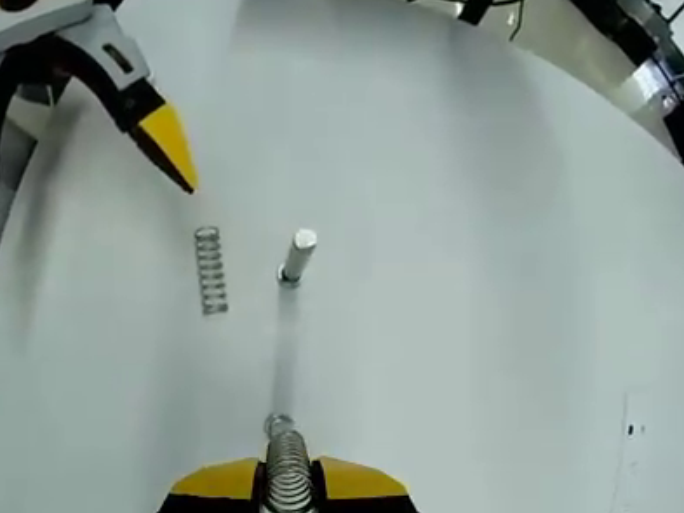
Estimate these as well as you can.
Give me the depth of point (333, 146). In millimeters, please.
268 mm

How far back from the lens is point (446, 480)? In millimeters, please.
203 mm

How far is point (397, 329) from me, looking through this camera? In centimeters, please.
23.0 cm

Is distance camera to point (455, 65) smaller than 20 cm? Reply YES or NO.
NO

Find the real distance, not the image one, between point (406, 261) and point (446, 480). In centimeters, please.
15.0 cm

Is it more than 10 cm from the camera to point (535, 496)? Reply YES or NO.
YES

